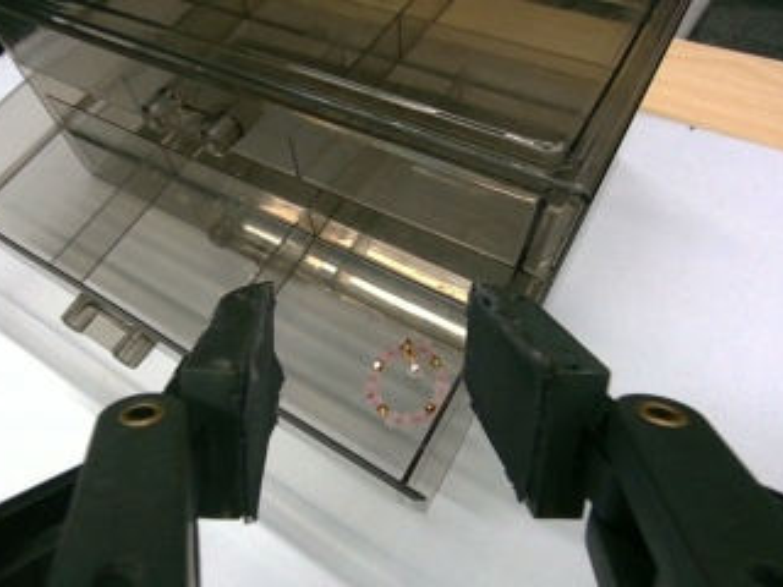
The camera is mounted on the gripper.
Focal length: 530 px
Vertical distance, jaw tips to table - 0.10 m
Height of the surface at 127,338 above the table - 0.05 m
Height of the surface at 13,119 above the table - 0.06 m
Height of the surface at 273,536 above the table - 0.00 m
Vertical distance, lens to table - 0.20 m
